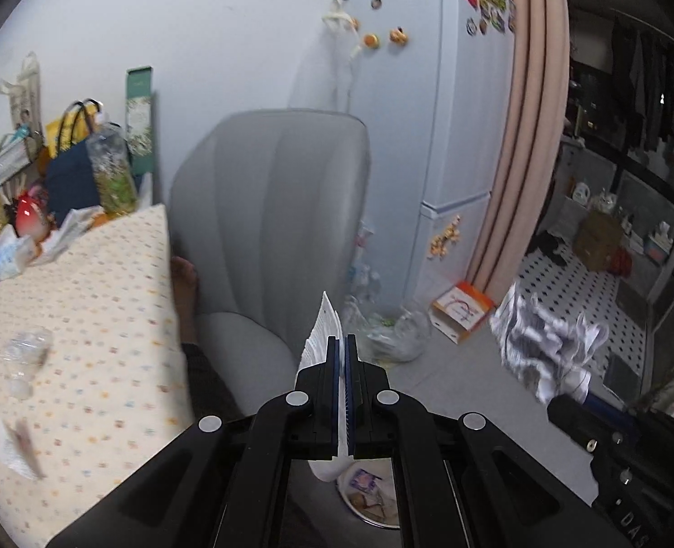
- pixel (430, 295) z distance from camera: 114 cm.
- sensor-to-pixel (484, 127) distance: 77 cm.
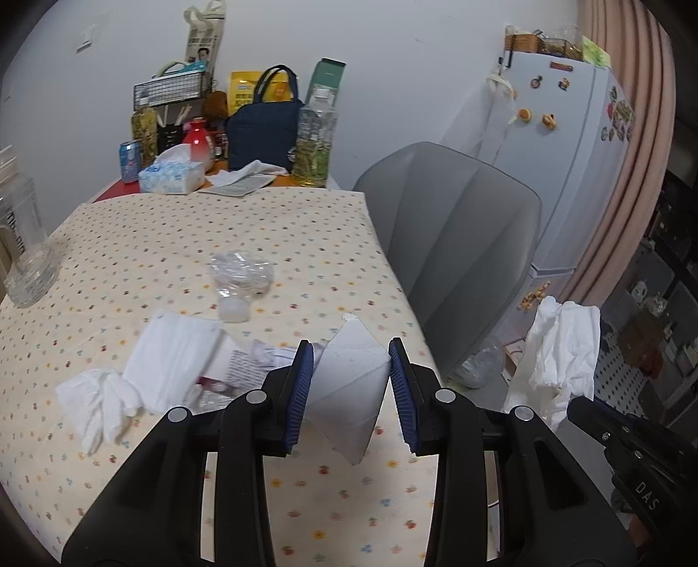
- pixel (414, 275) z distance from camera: 67 cm.
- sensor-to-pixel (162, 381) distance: 15 cm.
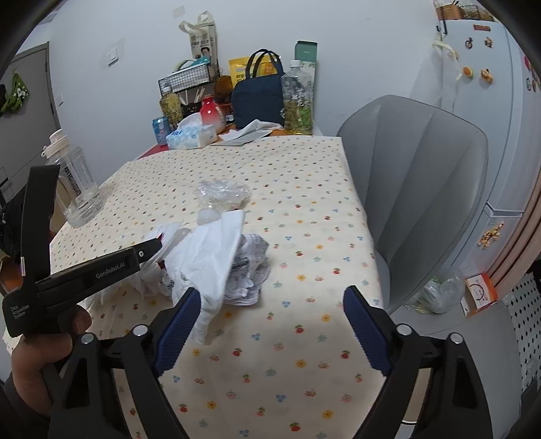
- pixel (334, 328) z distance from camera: 16 cm.
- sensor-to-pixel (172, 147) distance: 55 cm.
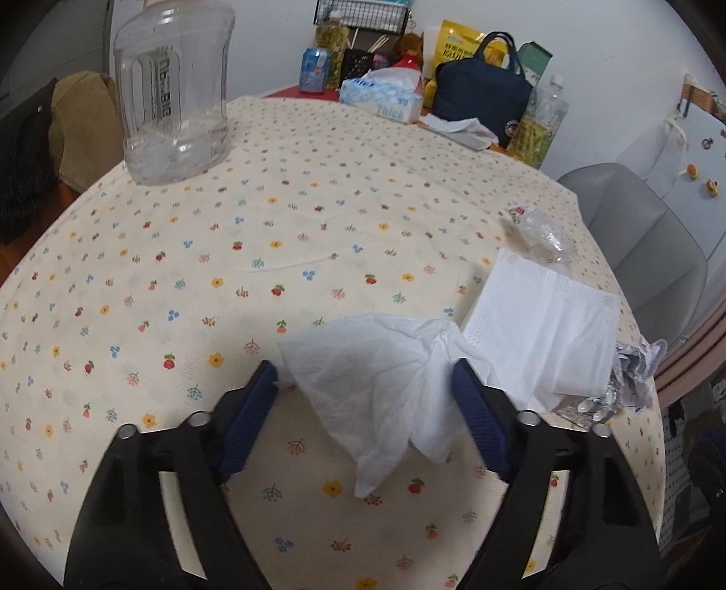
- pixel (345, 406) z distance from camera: 11 cm.
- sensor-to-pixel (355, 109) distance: 42 cm.
